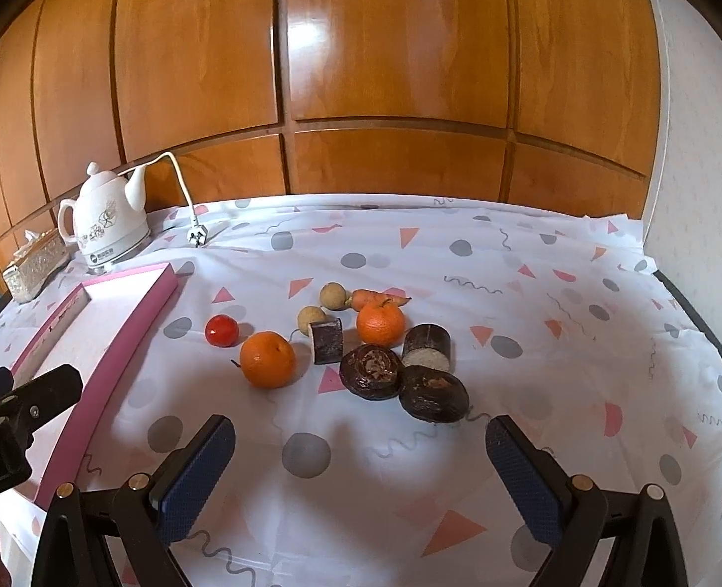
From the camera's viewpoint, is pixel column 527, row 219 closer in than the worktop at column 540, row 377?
no

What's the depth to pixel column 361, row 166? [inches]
about 19.5 inches

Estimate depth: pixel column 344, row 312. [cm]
about 28.0 centimetres

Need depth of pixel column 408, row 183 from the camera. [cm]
about 50.5 centimetres

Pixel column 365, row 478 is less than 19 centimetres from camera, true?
yes

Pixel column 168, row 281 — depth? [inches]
about 11.7 inches

